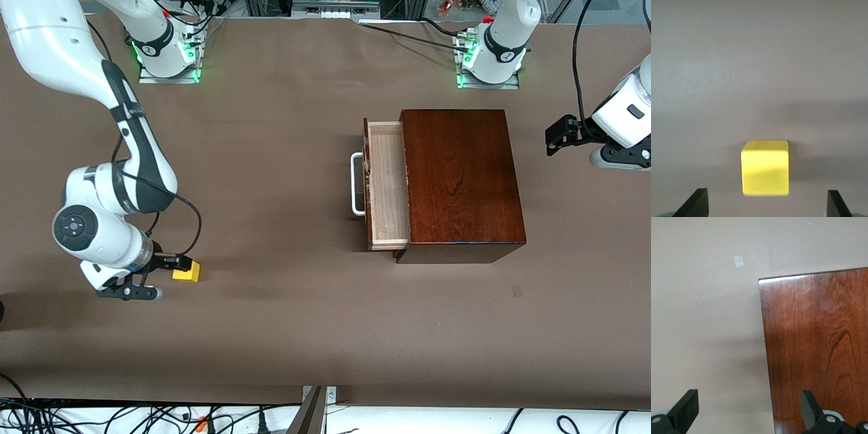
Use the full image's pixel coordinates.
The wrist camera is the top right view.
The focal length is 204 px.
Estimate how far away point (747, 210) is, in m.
0.272
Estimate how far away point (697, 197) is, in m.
0.134
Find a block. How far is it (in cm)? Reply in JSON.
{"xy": [765, 167], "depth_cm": 21.3}
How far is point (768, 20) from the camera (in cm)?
23.9
